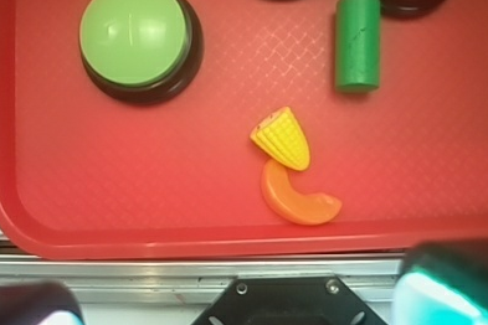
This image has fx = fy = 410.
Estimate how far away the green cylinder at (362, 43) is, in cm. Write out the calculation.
Real size ~ 2.9 cm
Edges: (334, 43), (379, 43)
Apparent size = 379 - 334 = 45 px
Depth = focal length * real size / apparent size = 410 * 2.9 / 45 = 26.4 cm
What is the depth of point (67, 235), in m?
0.29
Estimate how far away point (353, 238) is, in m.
0.28
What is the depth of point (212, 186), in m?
0.29
